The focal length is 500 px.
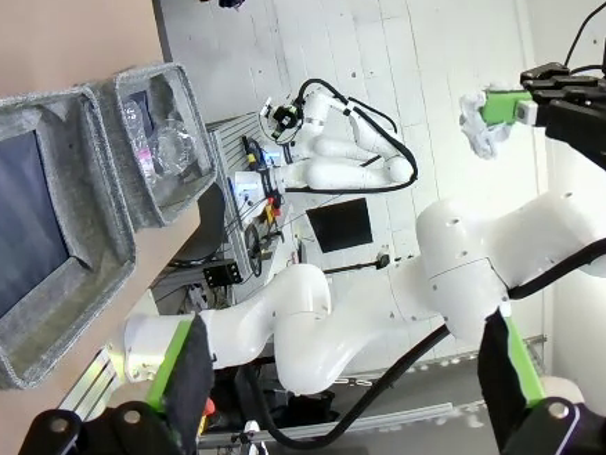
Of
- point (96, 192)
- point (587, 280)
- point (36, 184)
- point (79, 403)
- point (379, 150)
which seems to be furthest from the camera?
point (587, 280)

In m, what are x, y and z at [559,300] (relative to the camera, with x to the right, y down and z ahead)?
(1.878, 0.561, 3.346)

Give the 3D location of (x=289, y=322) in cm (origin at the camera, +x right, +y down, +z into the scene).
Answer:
(-2.3, 16.5, 85.6)

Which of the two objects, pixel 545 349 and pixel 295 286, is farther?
pixel 545 349

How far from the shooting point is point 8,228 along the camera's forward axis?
45.0cm

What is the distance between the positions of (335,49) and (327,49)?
0.184ft

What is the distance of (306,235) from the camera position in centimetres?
305.6

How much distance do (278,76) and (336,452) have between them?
2.698 m

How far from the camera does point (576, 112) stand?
0.310 metres

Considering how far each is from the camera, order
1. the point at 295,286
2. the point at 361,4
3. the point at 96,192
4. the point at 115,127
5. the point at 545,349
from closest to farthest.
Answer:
1. the point at 96,192
2. the point at 115,127
3. the point at 295,286
4. the point at 361,4
5. the point at 545,349

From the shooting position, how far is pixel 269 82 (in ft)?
10.993

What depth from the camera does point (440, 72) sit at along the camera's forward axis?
3.208m

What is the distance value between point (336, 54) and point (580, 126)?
3.129 metres

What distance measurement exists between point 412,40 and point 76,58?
2.927 m

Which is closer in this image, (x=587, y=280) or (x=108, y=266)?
(x=108, y=266)

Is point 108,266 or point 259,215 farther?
point 259,215

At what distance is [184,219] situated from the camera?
983mm

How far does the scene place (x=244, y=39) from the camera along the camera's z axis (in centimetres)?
328.7

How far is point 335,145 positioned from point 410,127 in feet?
4.436

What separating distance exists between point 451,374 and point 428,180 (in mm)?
1595

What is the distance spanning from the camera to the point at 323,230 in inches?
116.32

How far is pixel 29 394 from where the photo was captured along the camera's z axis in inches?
17.23

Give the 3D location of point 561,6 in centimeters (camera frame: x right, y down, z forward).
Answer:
(149.3, -126.5, 244.2)
